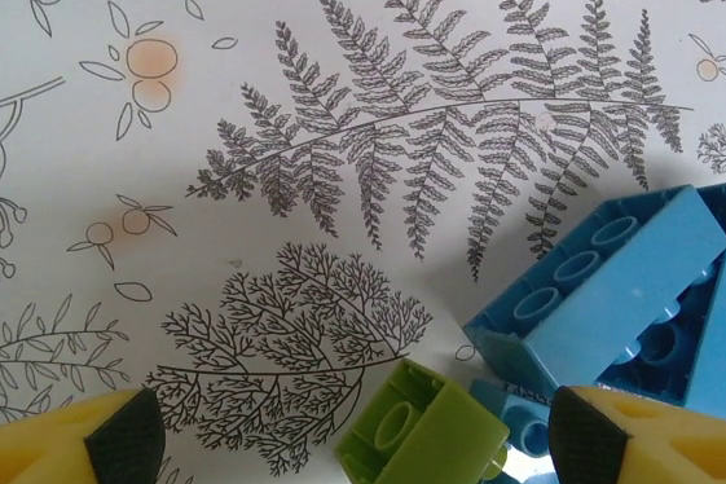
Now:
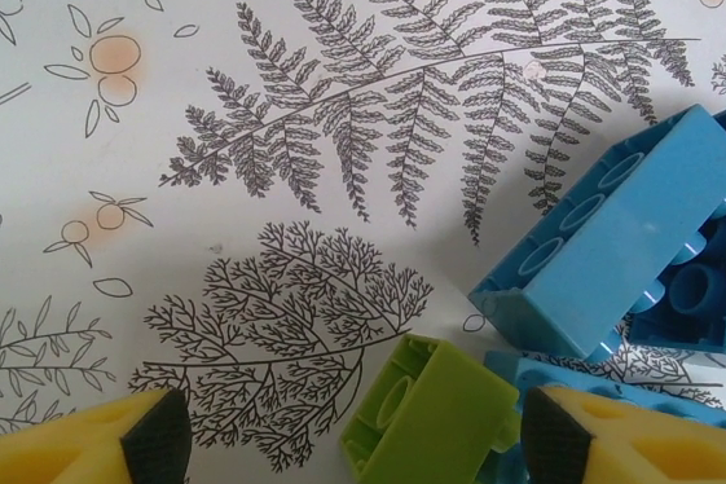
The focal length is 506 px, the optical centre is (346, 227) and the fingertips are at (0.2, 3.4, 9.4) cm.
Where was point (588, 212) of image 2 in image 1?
[583, 269]
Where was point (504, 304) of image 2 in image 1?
[496, 341]
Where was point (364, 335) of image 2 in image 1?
[366, 356]
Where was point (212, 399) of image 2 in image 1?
[221, 405]
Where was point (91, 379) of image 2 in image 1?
[105, 378]
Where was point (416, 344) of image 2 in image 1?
[415, 373]
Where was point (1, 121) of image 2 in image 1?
[32, 113]
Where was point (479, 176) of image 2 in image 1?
[485, 217]
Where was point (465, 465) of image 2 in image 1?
out of view
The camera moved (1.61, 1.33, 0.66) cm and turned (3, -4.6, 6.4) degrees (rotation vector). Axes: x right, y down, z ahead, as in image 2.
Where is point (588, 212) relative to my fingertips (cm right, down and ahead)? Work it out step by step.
In image 1: (583, 269)
Lens distortion: small
Without the rotation = (583, 269) rotated by (-3, 4.6, -6.4) degrees = (641, 268)
Shift in y = 268 − 212 = 56 px
Pixels from centre = 268 − 227 = 41 px
Depth = (focal length × move down − pixels from centre × move ahead) ÷ shift = (506 × 1.33 − 41 × 0.66) ÷ 56 = (672.98 − 27.06) ÷ 56 = 645.92 ÷ 56 = 11.5 cm
Right of the camera = (x − centre x) × depth ÷ focal length = (588 − 346) × 11.5 ÷ 506 = 5.5 cm
Down from the camera = (y − centre y) × depth ÷ focal length = (212 − 227) × 11.5 ÷ 506 = -0.3 cm
From the fingertips = (right, down, depth) − fingertips = (5.5, -0.3, 11.5) − (0.2, 3.4, 9.4) = (5.3, -3.7, 2.1) cm
Between the fingers? no
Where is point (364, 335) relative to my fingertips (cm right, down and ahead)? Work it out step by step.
In image 1: (366, 356)
Lens distortion: small
Without the rotation = (366, 356) rotated by (-3, 4.6, -6.4) degrees = (424, 380)
Shift in x = 424 − 364 = 60 px
Pixels from centre = 424 − 346 = 78 px
Depth = (focal length × move right − pixels from centre × move ahead) ÷ shift = (506 × 1.61 − 78 × 0.66) ÷ 60 = (814.66 − 51.48) ÷ 60 = 763.18 ÷ 60 = 12.7 cm
Right of the camera = (x − centre x) × depth ÷ focal length = (364 − 346) × 12.7 ÷ 506 = 0.5 cm
Down from the camera = (y − centre y) × depth ÷ focal length = (335 − 227) × 12.7 ÷ 506 = 2.7 cm
From the fingertips = (right, down, depth) − fingertips = (0.5, 2.7, 12.7) − (0.2, 3.4, 9.4) = (0.3, -0.7, 3.3) cm
Between the fingers? no
